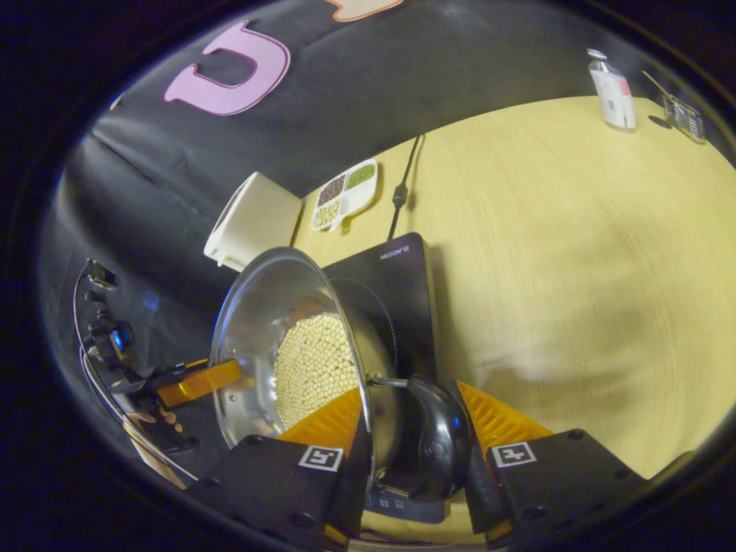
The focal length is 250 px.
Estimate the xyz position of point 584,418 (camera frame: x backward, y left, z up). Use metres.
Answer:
(-0.091, -0.144, -0.114)

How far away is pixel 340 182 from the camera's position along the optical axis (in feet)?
1.391

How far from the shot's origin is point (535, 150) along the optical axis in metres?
0.209

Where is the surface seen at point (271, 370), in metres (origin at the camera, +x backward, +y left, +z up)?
(-0.273, 0.126, -0.131)

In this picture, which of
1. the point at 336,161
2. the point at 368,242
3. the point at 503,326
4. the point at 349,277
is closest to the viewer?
the point at 503,326

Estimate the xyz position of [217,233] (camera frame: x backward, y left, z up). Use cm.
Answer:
(-38.5, 28.0, 8.8)

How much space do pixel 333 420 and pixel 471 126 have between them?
443 millimetres

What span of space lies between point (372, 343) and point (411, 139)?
0.413m

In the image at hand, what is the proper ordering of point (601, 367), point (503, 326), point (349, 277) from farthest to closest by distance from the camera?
point (349, 277) > point (503, 326) > point (601, 367)

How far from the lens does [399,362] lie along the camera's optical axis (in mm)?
172

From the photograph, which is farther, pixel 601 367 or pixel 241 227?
pixel 241 227

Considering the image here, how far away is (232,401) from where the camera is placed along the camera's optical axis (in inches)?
9.52

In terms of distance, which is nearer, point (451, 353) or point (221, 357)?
point (451, 353)

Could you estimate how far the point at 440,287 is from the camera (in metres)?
0.224

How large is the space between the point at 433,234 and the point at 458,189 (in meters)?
0.073

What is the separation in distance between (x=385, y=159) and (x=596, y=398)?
472 mm

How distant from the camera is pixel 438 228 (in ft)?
0.839

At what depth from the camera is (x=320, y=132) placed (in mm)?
374

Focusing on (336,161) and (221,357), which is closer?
(221,357)

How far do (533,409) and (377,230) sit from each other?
11.31 inches

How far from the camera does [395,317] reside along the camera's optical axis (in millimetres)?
191

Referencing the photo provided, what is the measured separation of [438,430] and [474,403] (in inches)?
1.16

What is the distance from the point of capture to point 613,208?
0.424ft
